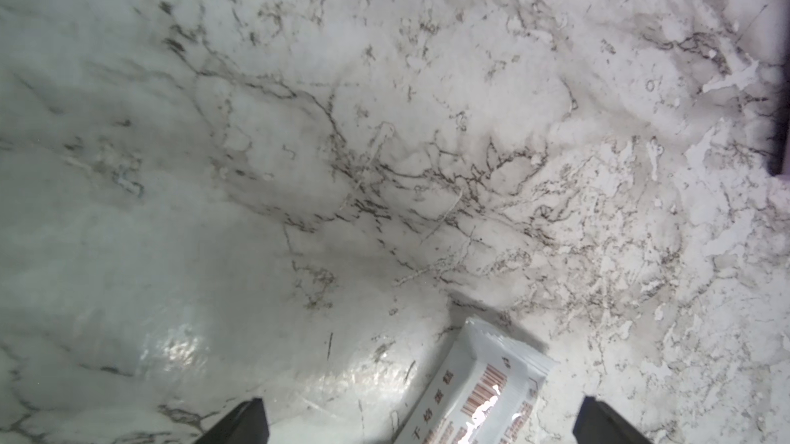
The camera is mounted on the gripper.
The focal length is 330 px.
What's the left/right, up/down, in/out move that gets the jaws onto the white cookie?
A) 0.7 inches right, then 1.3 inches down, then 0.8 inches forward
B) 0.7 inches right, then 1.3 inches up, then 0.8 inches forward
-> A) 0.7 inches right, then 1.3 inches down, then 0.8 inches forward
